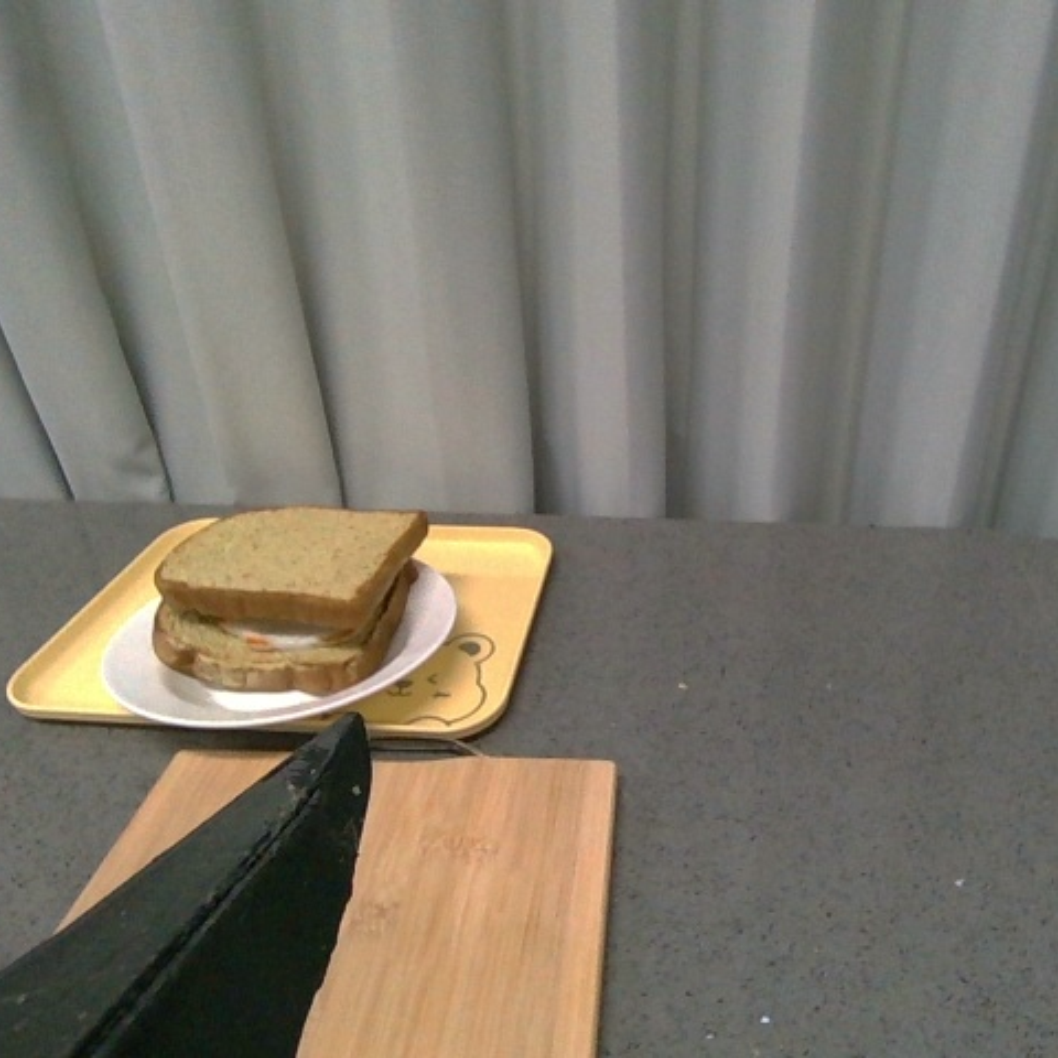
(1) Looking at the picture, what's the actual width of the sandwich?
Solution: about 137 mm
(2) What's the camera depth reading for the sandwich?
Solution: about 487 mm
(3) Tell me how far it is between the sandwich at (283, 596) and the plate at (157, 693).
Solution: about 93 mm
